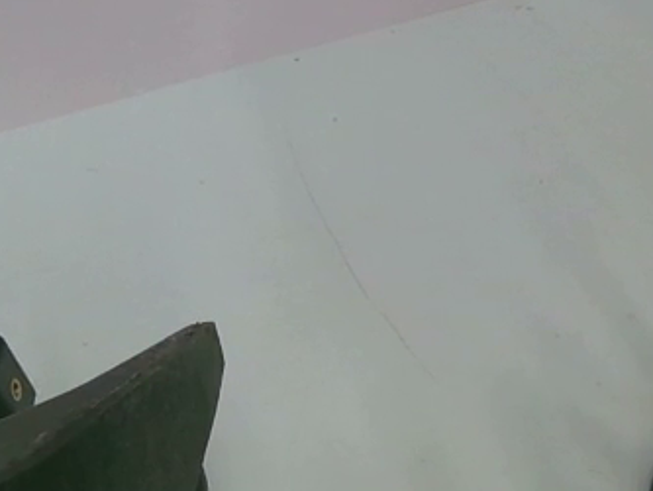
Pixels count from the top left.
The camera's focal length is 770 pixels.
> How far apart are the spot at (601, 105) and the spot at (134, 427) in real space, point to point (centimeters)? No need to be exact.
Measured in 3D, the distance from the spot at (601, 105) to the spot at (134, 427) is 56 cm.
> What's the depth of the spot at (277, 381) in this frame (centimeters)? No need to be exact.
Measured from the camera, the spot at (277, 381) is 48 cm away.
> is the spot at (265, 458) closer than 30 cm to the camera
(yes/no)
no
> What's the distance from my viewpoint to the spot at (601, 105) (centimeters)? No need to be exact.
In camera coordinates, the spot at (601, 105) has a depth of 59 cm.
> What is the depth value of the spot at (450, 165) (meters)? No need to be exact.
The estimated depth of the spot at (450, 165) from the camera is 0.57 m.
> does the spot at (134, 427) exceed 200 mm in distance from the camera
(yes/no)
no
